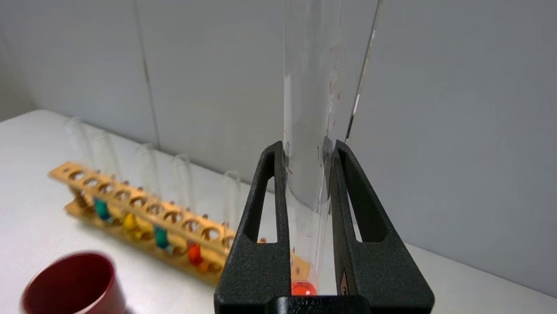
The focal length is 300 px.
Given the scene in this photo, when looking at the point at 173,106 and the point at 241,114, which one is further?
the point at 173,106

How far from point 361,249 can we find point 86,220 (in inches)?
19.71

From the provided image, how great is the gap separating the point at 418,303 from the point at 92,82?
757mm

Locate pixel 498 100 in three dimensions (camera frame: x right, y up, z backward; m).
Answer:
(0.259, 0.066, -0.349)

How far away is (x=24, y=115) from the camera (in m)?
0.75

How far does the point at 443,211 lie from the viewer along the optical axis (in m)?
0.45

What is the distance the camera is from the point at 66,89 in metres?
0.71

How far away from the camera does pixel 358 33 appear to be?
37.9 centimetres

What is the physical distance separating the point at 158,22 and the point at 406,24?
393 mm

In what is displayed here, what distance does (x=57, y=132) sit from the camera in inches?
27.82

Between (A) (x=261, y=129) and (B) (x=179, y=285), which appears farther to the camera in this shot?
(A) (x=261, y=129)

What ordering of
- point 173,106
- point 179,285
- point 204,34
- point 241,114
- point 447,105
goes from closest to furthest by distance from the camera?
point 447,105
point 179,285
point 204,34
point 241,114
point 173,106

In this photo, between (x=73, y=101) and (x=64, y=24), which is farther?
(x=73, y=101)

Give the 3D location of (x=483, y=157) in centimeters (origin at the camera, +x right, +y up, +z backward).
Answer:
(26.8, 0.0, -38.7)

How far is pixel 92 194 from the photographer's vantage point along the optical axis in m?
0.42

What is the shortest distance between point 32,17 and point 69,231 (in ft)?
1.57

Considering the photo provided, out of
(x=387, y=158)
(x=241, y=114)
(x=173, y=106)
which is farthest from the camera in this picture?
(x=173, y=106)

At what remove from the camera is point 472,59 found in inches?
13.41

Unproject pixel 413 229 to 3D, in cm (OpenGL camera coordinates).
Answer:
(22.2, -11.9, -48.9)

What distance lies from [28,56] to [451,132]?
894 millimetres

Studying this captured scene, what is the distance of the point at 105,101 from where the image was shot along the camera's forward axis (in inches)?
26.58

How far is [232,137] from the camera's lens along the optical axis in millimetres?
564

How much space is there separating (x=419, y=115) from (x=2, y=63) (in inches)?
38.41
